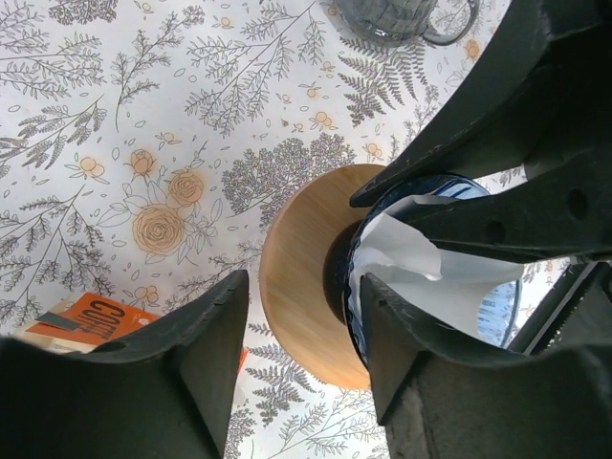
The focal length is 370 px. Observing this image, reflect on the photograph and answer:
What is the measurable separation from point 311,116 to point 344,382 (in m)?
0.25

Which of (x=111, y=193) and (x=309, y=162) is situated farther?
(x=309, y=162)

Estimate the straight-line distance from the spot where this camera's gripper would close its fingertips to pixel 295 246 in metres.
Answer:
0.04

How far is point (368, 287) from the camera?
0.421 feet

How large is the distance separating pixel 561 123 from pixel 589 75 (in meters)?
0.03

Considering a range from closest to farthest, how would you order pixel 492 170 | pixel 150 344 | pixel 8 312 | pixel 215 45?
pixel 150 344 → pixel 492 170 → pixel 8 312 → pixel 215 45

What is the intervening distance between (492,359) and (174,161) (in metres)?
0.29

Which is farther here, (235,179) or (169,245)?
(235,179)

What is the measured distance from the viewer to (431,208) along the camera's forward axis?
14.1 centimetres

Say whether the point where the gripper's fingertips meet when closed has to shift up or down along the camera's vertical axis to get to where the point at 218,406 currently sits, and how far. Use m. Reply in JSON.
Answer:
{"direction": "down", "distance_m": 0.027}

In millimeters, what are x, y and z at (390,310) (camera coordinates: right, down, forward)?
(23, 21, 102)

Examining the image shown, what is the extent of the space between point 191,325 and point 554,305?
1.604 feet

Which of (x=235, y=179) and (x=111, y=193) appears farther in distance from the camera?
(x=235, y=179)

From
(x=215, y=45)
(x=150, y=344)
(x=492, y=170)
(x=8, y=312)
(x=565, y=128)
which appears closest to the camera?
(x=150, y=344)

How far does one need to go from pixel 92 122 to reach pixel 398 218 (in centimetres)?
26.1

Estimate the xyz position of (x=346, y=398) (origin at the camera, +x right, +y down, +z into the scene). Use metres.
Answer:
(0.037, 0.155, 0.348)

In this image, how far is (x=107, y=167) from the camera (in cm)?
29.0

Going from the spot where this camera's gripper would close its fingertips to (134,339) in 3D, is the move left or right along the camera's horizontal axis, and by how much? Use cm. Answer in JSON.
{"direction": "left", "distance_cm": 3.5}

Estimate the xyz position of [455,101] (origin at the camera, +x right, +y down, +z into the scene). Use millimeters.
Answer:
(50, -44, 124)

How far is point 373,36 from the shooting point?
0.35 metres

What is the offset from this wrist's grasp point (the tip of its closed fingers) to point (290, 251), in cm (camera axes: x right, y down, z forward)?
(-0.6, -1.0, 3.2)

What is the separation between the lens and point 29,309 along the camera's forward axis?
268mm

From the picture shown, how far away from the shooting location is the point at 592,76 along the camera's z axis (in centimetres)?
9.1

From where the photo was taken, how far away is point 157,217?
0.985ft

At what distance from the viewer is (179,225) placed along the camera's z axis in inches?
12.04

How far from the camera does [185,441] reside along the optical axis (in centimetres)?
7.3

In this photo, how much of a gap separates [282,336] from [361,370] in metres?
0.05
